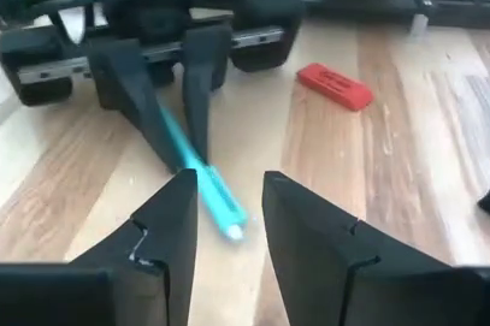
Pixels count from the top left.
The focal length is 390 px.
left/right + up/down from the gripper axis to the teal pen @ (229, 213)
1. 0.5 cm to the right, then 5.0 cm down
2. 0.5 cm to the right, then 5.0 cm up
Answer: 1
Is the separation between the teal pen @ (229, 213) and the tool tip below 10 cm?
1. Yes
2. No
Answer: 1
